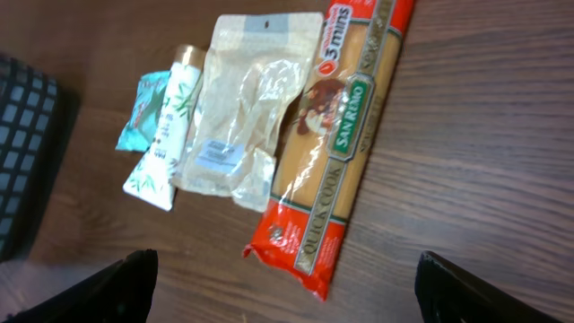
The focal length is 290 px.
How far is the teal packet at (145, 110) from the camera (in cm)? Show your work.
Real size ≈ 12.2 cm
Opposite edges: (131, 150), (159, 72)
Size in pixels = √((159 − 131)² + (150 − 72)²) = 83 px
Distance = focal length × real size / size in pixels = 290 × 12.2 / 83 = 42.6 cm
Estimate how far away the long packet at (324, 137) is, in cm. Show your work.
Real size ≈ 7.6 cm
Opposite edges: (290, 127), (368, 150)
Size in pixels = √((368 − 290)² + (150 − 127)²) = 81 px
Distance = focal length × real size / size in pixels = 290 × 7.6 / 81 = 27.2 cm
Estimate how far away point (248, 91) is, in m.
0.331
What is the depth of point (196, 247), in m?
0.348
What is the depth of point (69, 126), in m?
0.550
